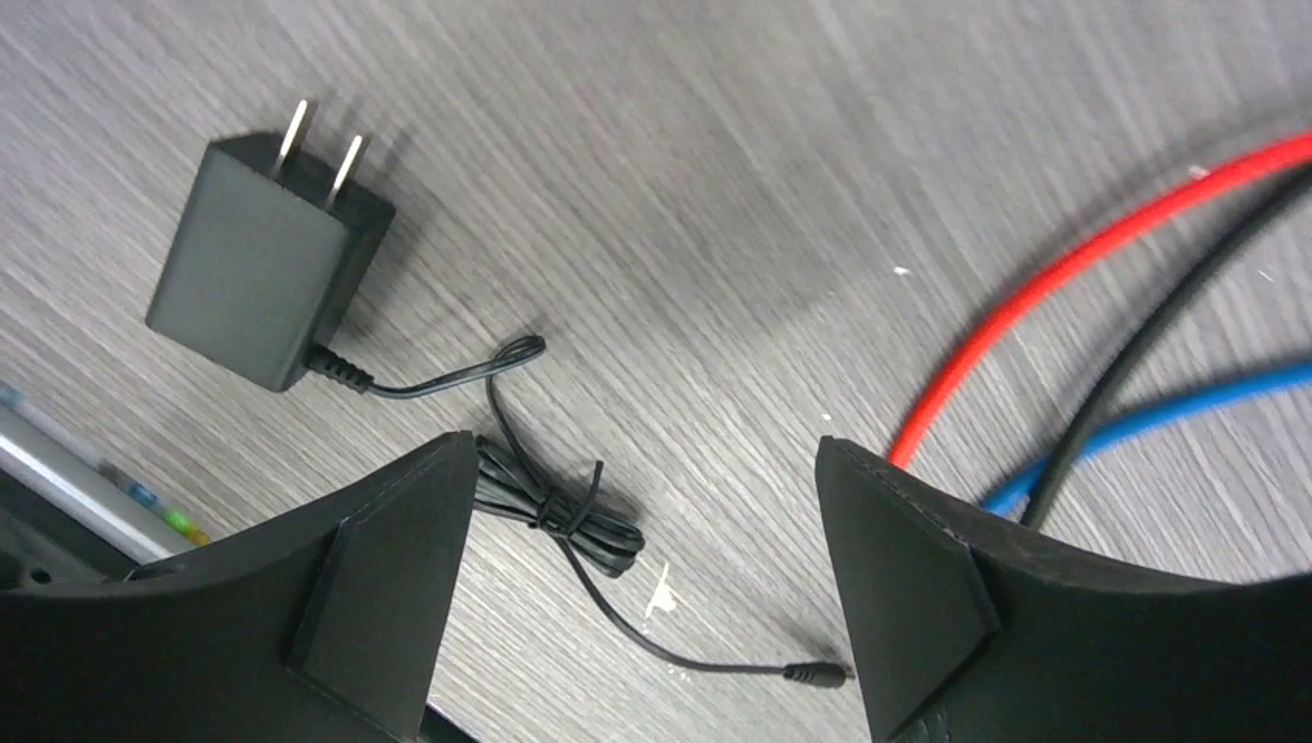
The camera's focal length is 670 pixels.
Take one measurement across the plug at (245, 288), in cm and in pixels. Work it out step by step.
True size ≈ 5.4 cm
Endpoints: (209, 360), (313, 156)
Apparent size = sqrt((313 - 209)^2 + (360 - 156)^2) = 229 px
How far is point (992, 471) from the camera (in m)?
0.199
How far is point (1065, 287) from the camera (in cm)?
17.4
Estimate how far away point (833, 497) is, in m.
0.140
